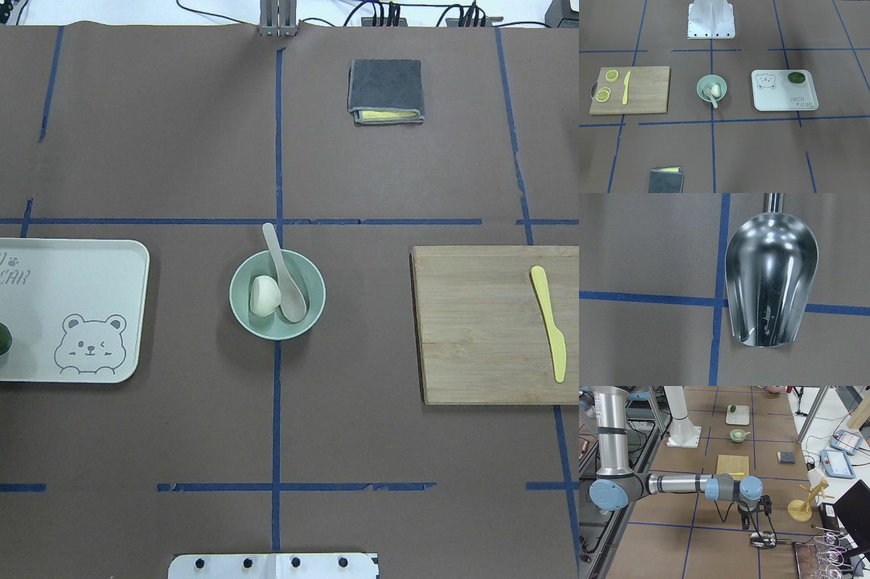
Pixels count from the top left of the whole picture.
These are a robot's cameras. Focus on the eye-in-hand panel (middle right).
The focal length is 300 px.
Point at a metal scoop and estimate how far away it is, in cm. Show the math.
Pixel: (771, 285)
Edge pixels: (726, 257), (818, 257)
Span in the image = 818 − 726 = 92 px
Physical span ≈ 9.9 cm
Distance = focal length × physical span / span in the image = 300 × 9.9 / 92 = 32.3 cm
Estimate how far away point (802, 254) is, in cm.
32.1
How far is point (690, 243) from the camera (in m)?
0.366
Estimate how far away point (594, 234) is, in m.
0.375
